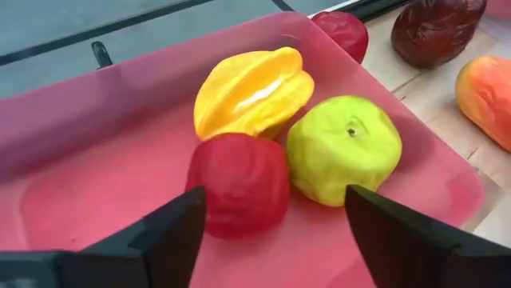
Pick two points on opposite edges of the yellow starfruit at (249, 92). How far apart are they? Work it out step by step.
Physical size ~ 8.5 cm
Edge pixels: (197, 94), (313, 91)
Size in pixels = sqrt((313 - 197)**2 + (94 - 91)**2) = 116 px
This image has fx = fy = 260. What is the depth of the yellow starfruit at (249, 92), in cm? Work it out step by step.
Depth = focal length * physical size / size in pixels = 260 * 8.5 / 116 = 19.1 cm
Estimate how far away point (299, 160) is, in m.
0.158
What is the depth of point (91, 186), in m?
0.185
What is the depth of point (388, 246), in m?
0.079
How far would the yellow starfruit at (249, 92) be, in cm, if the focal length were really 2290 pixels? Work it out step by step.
Depth = focal length * physical size / size in pixels = 2290 * 8.5 / 116 = 167.8 cm
